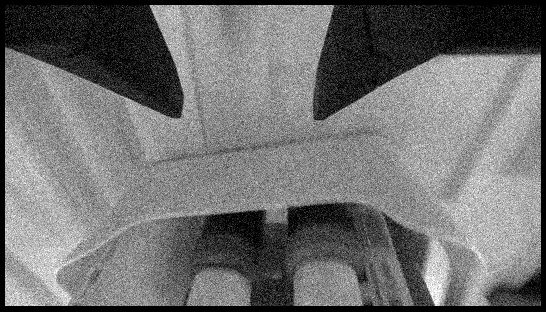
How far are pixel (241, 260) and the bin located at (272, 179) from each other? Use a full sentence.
distance from pixel (241, 260) to the bin located at (272, 179) is roughly 41 mm
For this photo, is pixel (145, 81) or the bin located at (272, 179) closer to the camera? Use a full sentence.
In the comparison between pixel (145, 81) and the bin located at (272, 179), the closer to the camera is pixel (145, 81).
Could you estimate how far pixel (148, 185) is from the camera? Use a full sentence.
The camera sees pixel (148, 185) at a depth of 165 mm.
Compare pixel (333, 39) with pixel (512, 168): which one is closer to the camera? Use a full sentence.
In the depth comparison of pixel (333, 39) and pixel (512, 168), the closer one is pixel (333, 39).
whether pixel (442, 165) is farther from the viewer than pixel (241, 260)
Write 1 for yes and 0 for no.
1
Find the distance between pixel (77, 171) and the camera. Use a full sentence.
Looking through the camera, pixel (77, 171) is about 201 mm away.
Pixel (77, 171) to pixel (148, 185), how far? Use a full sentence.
Measured in 3D, the distance from pixel (77, 171) to pixel (148, 185) is 78 mm.
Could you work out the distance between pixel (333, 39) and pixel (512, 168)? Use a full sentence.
The distance of pixel (333, 39) from pixel (512, 168) is about 171 mm.
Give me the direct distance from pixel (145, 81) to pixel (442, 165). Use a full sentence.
The real-world distance between pixel (145, 81) and pixel (442, 165) is approximately 181 mm.
